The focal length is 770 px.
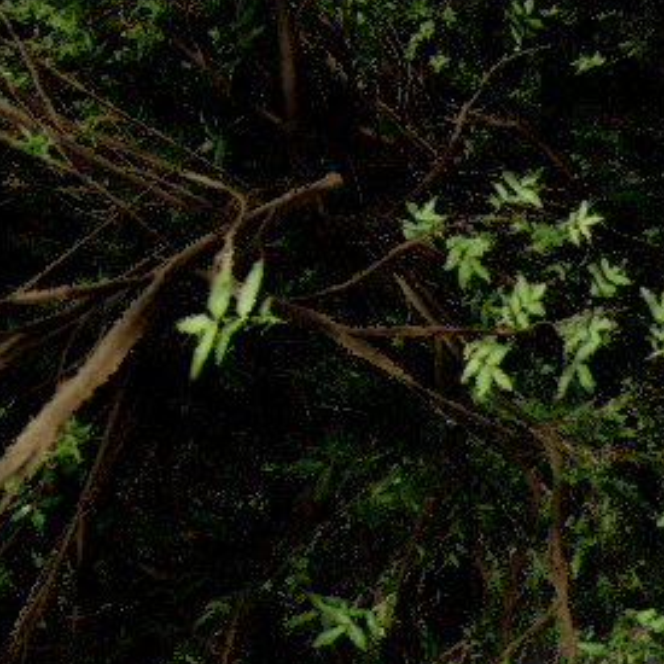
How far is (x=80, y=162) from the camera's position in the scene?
1129 millimetres

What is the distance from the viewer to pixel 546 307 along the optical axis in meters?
2.24

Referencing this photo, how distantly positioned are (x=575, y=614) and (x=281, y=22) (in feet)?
18.6

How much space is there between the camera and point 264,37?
6.63 feet

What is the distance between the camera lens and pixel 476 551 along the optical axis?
1.35 meters

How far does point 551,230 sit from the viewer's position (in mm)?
1030

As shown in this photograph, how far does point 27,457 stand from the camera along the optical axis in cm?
63

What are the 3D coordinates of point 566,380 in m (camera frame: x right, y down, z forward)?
(0.24, 0.05, 0.89)

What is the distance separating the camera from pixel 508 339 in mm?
2270

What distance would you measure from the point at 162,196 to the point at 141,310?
394 millimetres

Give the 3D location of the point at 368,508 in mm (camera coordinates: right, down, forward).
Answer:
(47, 278, 1245)

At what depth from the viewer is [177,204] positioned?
1.21 meters

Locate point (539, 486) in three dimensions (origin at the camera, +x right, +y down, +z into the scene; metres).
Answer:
(0.30, 0.23, 1.25)

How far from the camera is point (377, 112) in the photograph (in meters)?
3.03
